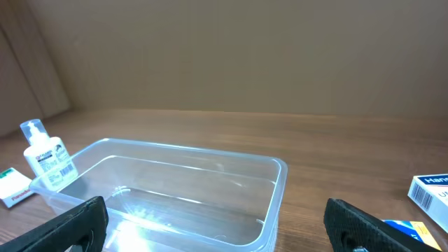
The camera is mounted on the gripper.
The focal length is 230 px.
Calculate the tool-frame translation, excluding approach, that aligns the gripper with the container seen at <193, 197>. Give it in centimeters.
left by 4.7; down by 18.7
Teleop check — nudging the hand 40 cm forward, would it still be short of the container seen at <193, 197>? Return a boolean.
false
